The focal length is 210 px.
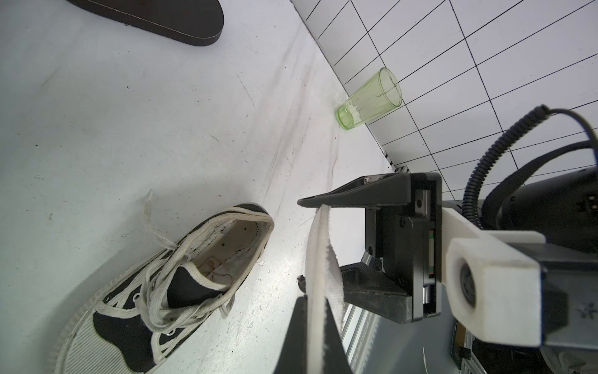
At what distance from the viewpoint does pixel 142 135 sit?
0.897ft

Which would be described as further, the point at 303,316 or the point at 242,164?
the point at 242,164

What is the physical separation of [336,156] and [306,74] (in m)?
0.19

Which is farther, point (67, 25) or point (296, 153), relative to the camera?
point (296, 153)

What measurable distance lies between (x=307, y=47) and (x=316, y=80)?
81 mm

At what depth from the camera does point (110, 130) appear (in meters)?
0.26

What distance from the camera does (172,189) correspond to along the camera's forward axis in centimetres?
28.2

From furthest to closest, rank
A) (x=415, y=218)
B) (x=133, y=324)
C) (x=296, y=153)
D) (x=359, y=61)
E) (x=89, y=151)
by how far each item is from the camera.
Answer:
(x=359, y=61), (x=296, y=153), (x=89, y=151), (x=133, y=324), (x=415, y=218)

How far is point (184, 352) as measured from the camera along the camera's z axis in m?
0.26

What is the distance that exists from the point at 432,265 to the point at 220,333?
0.925 feet

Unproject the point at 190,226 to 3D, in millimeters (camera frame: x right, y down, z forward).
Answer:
(-160, 50, 287)

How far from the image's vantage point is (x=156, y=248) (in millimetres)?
260

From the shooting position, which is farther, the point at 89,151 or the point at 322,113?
the point at 322,113

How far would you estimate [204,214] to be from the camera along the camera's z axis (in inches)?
11.84

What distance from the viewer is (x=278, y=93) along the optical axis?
16.90 inches

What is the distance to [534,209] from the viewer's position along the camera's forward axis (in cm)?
14.6

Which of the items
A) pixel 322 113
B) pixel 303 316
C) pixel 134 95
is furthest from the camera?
pixel 322 113

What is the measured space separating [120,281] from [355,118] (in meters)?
0.48

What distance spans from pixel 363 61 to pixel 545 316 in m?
0.60

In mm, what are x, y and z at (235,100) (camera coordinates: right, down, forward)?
(-125, -141, 366)

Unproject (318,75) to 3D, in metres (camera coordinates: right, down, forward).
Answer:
(0.028, -0.259, 0.519)

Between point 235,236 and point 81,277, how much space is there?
6.23 inches

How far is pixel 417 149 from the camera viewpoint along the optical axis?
24.18 inches
